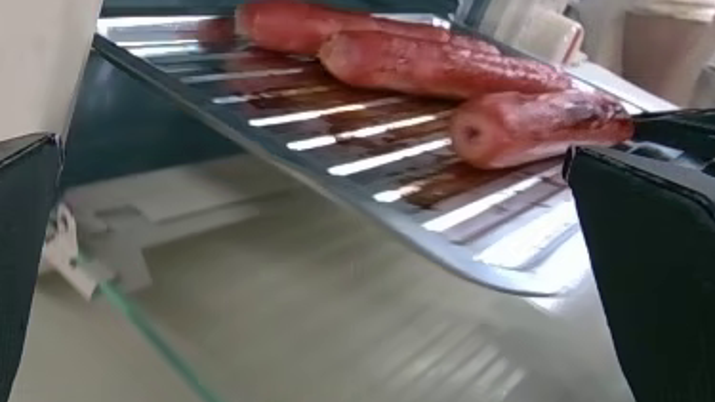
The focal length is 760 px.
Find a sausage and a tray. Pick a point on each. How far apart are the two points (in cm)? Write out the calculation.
Sausage: at (498, 130), depth ≈ 22.7 cm
Tray: at (370, 149), depth ≈ 21.4 cm
Offset across the image ≈ 4.1 cm
Depth offset = 22.7 − 21.4 = 1.3 cm
Straight-line distance = √(offset across the image² + depth offset²) = √(4.1² + 1.3²) = 4.3 cm
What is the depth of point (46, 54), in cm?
18.6
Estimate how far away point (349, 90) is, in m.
0.259
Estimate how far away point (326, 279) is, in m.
0.299
